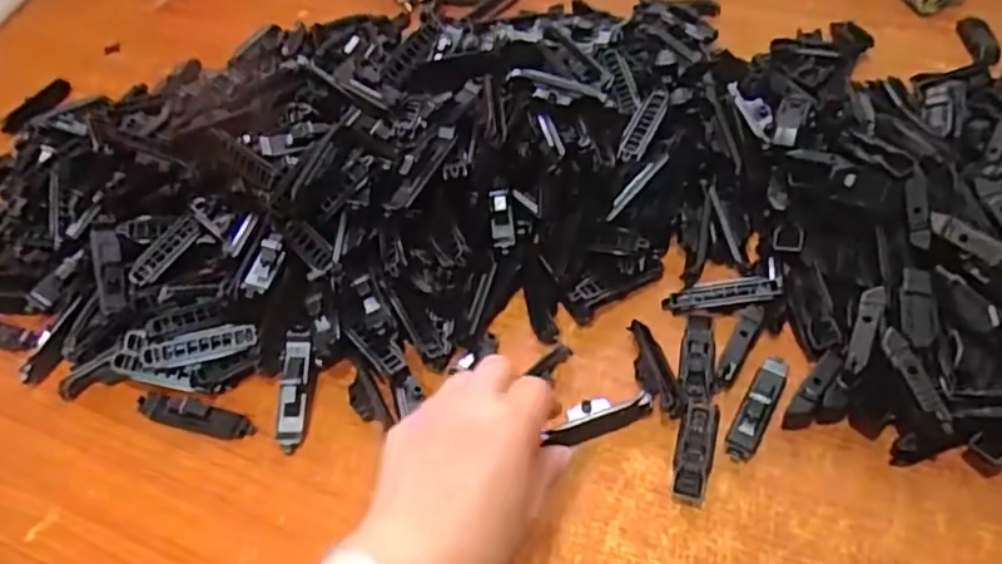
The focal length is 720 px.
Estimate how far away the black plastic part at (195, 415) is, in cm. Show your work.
Opposite edges: (137, 400), (253, 430)
True size: about 8.0 cm
Size in pixels = sqrt((253 - 137)^2 + (430 - 400)^2) = 120 px
Distance = focal length * true size / size in pixels = 720 * 8.0 / 120 = 48.0 cm
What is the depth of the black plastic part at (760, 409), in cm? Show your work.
Opposite edges: (779, 358), (734, 459)
True size: about 7.0 cm
Size in pixels = sqrt((779 - 734)^2 + (459 - 358)^2) = 111 px
Distance = focal length * true size / size in pixels = 720 * 7.0 / 111 = 45.4 cm
